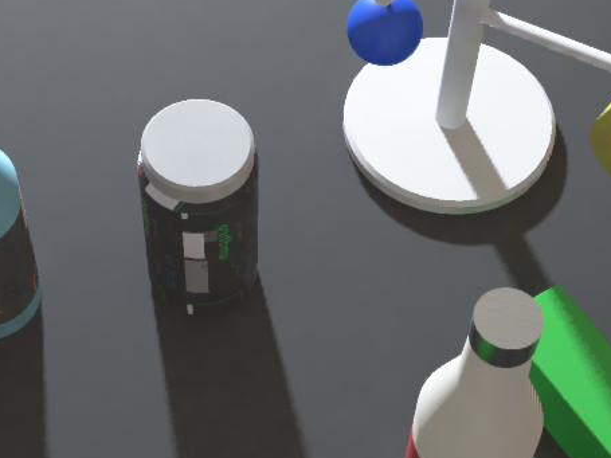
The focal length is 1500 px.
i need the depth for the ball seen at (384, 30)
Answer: The range from the camera to the ball seen at (384, 30) is 764 mm.
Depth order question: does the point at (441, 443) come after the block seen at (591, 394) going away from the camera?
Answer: No
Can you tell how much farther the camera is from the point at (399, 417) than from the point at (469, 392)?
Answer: Relative to the point at (469, 392), the point at (399, 417) is further back by 193 mm.
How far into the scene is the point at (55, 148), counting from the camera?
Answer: The depth at the point at (55, 148) is 964 mm.
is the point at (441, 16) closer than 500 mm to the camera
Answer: No
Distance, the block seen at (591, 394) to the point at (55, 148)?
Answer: The direct distance between the block seen at (591, 394) and the point at (55, 148) works out to 372 mm.
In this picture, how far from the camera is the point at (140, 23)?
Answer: The camera is separated from the point at (140, 23) by 1022 mm.
